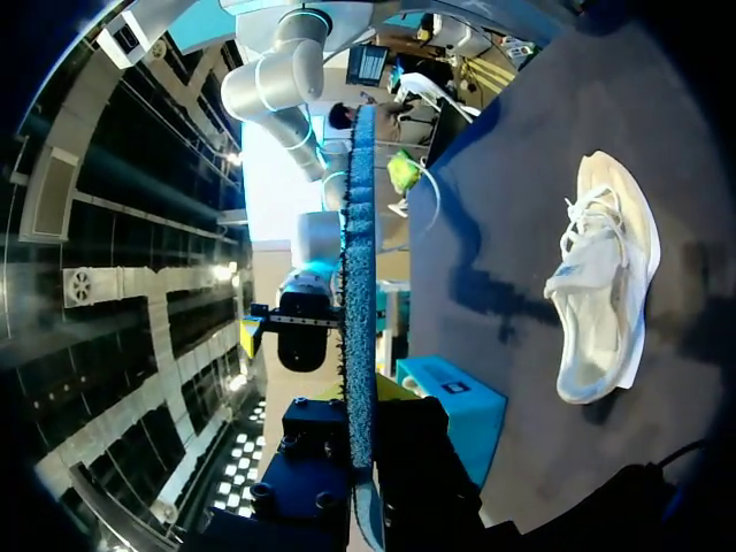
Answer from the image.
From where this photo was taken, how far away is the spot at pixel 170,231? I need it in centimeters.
365.7 cm

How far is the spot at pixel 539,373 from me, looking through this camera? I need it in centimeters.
31.4 cm

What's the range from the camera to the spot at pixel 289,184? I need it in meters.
1.762 m

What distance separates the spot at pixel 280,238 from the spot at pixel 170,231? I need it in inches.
143.2 in

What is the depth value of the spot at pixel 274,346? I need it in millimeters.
2511 mm

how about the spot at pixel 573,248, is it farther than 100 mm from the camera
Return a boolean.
True

